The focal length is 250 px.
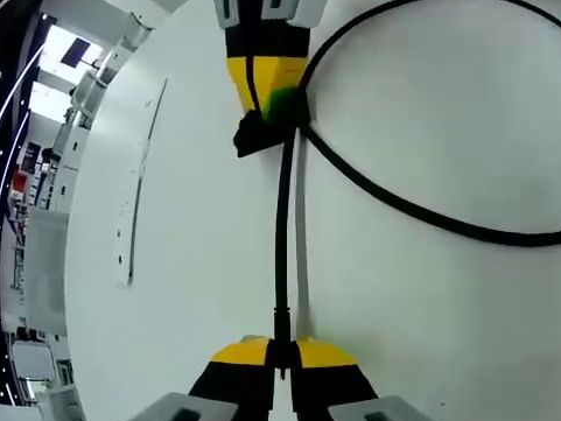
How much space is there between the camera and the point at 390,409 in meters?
0.04

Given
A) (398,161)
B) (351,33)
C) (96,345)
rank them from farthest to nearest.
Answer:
1. (96,345)
2. (351,33)
3. (398,161)

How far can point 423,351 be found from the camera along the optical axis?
0.08m

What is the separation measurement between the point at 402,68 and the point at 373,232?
0.323 feet

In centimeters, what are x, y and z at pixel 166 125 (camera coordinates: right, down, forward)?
(-13.0, -9.8, 24.7)

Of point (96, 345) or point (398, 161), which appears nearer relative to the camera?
point (398, 161)

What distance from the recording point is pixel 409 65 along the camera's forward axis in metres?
0.11

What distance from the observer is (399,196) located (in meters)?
0.10

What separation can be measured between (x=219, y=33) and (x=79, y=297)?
0.54 metres

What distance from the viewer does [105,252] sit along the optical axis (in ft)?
0.93

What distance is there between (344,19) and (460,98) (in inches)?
4.47

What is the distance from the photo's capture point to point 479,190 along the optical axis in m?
0.08

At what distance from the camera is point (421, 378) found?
77 millimetres

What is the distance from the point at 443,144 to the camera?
0.315 feet

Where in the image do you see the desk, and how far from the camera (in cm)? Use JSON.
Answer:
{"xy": [189, 237], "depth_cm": 17.7}

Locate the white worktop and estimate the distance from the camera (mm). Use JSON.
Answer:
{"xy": [469, 318], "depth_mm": 74}

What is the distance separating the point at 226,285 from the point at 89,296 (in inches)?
14.30

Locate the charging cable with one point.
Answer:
(283, 225)

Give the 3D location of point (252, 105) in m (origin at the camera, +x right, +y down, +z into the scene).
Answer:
(-0.017, -0.065, 0.143)

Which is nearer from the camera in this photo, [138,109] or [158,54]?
[138,109]
